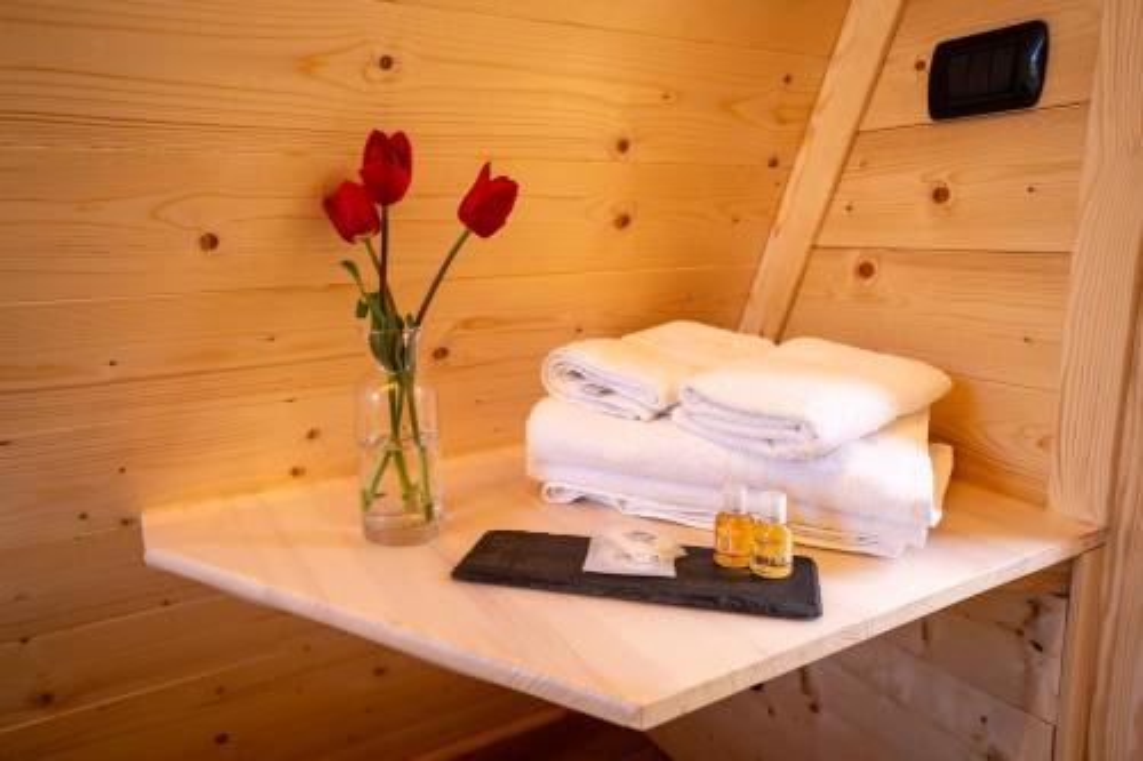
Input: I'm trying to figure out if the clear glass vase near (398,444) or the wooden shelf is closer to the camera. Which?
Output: That's the wooden shelf.
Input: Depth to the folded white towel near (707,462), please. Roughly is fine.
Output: The depth is 90 cm.
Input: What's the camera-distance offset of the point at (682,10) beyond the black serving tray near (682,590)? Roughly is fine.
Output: 17 cm more distance.
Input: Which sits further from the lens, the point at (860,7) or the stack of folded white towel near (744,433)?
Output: The farther one is the point at (860,7).
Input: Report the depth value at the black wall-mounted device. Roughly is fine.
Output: Approximately 96 cm.
